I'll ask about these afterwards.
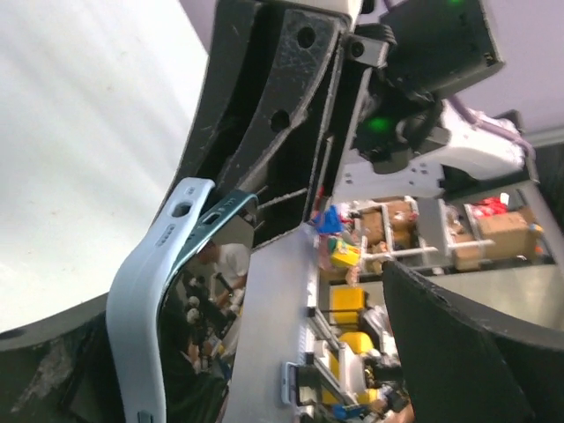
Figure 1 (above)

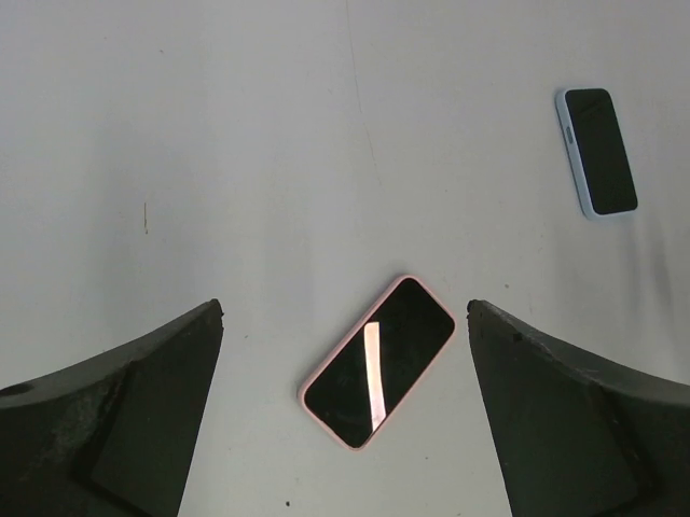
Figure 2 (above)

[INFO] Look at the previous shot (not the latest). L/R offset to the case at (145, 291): 3 cm left.
